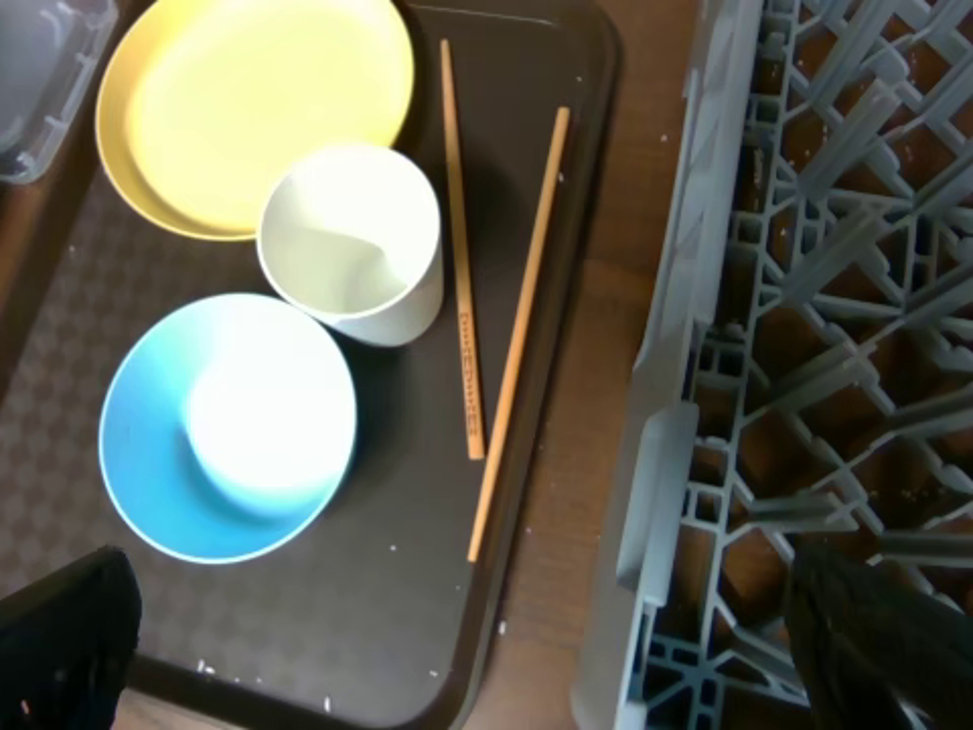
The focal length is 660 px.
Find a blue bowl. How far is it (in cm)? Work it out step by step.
Location: (207, 503)
Edges: (228, 295), (228, 562)
Size in the image = 562 - 295 = 267 px
True size ≈ 11.9 cm
Depth = focal length · true size / size in the image = 660 · 11.9 / 267 = 29.4 cm
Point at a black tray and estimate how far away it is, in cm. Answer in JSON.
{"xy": [347, 619], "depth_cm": 30.8}
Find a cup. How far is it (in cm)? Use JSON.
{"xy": [347, 236], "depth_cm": 32.9}
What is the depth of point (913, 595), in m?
0.075
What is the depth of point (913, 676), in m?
0.070
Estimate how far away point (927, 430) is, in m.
0.271
